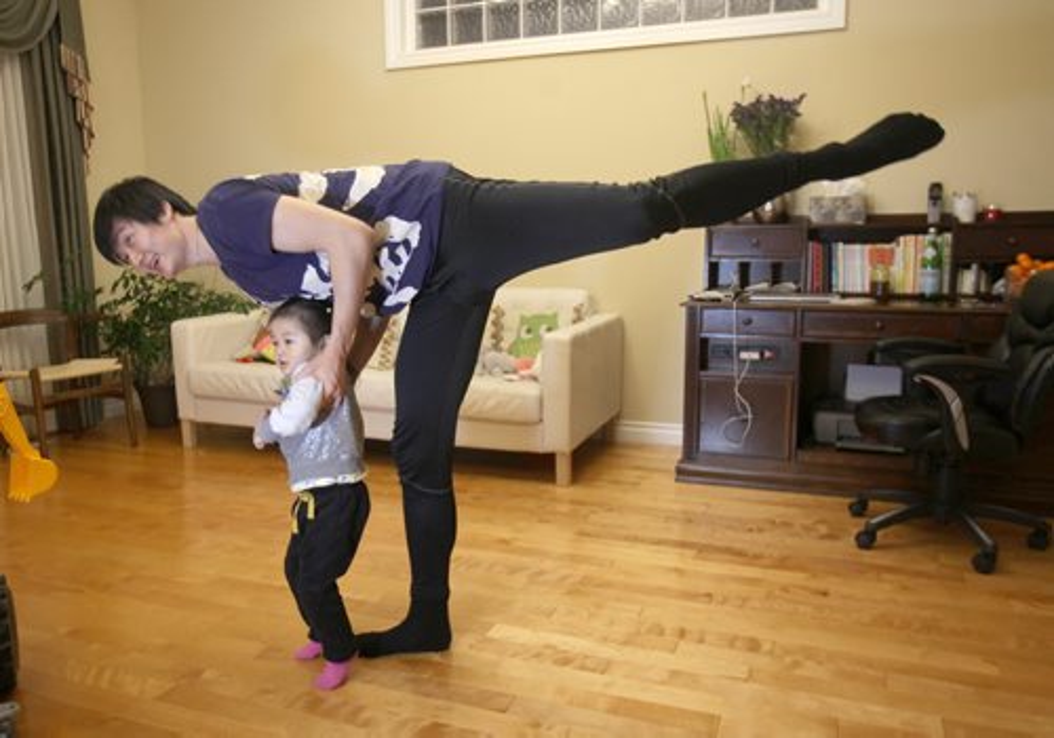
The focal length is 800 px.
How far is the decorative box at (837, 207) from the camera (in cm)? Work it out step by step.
Opposite edges: (808, 211), (867, 209)
Real size ≈ 24.4 cm
Apparent size = √((867 - 808)² + (211 - 209)²) = 59 px
Distance from the camera = focal length · real size / apparent size = 800 · 24.4 / 59 = 330.8 cm
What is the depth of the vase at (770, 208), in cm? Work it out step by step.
Opposite edges: (751, 214), (789, 214)
Real size ≈ 16.0 cm
Apparent size = 789 - 751 = 38 px
Distance from the camera = focal length · real size / apparent size = 800 · 16.0 / 38 = 336.8 cm
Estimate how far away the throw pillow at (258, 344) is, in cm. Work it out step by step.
Opposite edges: (235, 358), (275, 358)
Real size ≈ 19.9 cm
Apparent size = 275 - 235 = 40 px
Distance from the camera = focal length · real size / apparent size = 800 · 19.9 / 40 = 398.0 cm
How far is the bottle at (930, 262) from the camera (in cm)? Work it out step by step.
Opposite edges: (931, 226), (931, 298)
Real size ≈ 28.6 cm
Apparent size = 298 - 226 = 72 px
Distance from the camera = focal length · real size / apparent size = 800 · 28.6 / 72 = 317.8 cm
